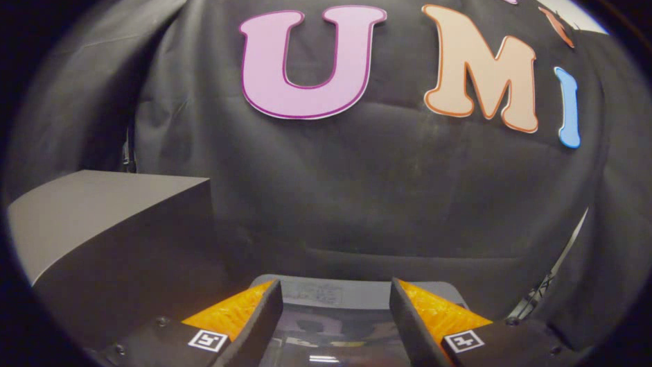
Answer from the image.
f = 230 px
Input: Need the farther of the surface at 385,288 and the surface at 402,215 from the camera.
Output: The surface at 402,215.
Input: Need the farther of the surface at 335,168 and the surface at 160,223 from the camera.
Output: The surface at 335,168.
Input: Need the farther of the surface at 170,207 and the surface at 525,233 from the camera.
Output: The surface at 525,233.
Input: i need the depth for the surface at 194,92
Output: About 17.1 in.
